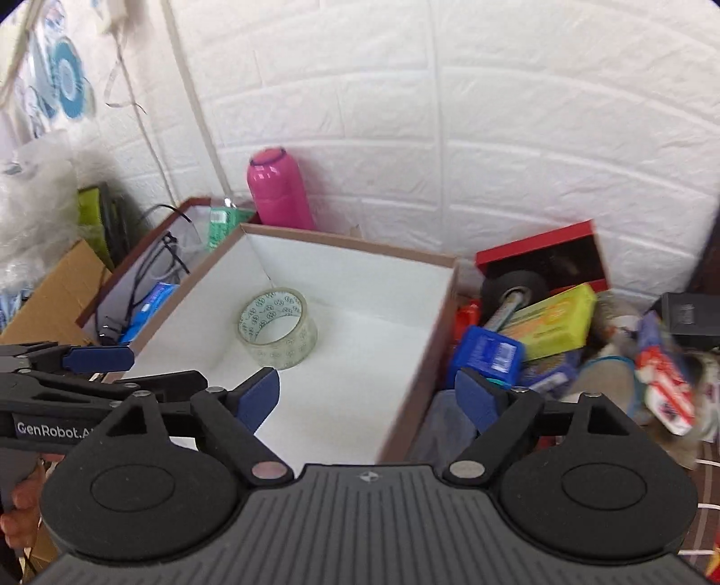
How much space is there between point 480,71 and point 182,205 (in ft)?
1.585

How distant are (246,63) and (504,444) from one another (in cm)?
42.5

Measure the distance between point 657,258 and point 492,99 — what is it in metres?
0.256

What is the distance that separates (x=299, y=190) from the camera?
0.377 metres

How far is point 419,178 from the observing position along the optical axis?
35.0 cm

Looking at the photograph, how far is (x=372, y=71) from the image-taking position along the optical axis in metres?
0.279

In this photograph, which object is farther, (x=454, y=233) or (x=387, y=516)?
(x=454, y=233)

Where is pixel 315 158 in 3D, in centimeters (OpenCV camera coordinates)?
(-6.5, -16.0, 38.2)

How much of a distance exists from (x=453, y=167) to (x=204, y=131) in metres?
0.347

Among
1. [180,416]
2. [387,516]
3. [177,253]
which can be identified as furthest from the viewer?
[177,253]

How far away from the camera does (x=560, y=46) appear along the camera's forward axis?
7.53 inches

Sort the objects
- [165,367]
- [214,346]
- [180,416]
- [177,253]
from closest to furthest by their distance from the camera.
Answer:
[180,416] < [165,367] < [214,346] < [177,253]

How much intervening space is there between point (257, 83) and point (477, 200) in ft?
0.949

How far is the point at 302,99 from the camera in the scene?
0.327 meters

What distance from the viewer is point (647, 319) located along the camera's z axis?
0.763 feet

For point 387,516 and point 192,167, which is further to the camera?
point 192,167

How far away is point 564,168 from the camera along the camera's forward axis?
0.272 m

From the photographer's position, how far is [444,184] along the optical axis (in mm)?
343

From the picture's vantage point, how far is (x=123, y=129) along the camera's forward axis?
18.28 inches

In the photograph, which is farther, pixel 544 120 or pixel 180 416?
pixel 544 120

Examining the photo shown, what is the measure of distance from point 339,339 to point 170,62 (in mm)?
451

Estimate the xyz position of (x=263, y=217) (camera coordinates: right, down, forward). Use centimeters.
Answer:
(-13.0, -9.0, 39.2)

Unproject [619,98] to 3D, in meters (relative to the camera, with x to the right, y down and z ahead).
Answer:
(0.219, -0.169, 0.196)
